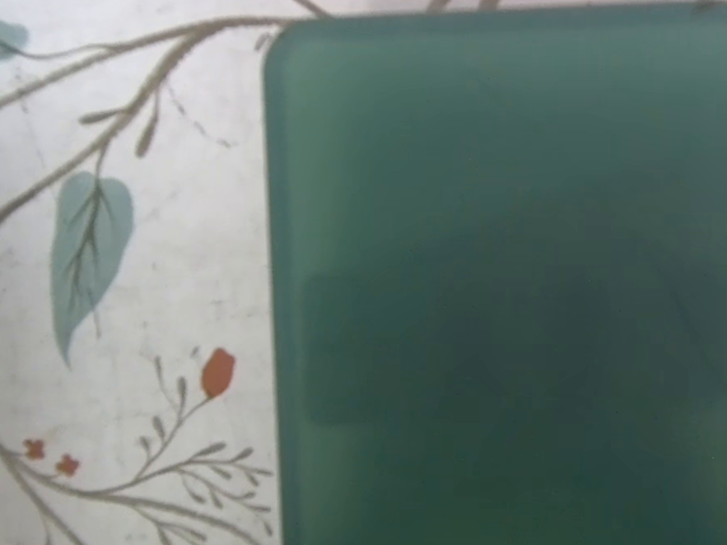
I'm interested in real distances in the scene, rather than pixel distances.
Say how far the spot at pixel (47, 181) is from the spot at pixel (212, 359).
roughly 1.7 inches
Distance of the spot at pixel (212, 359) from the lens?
That's 4.5 inches.
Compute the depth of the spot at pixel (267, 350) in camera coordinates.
Approximately 4.4 inches.
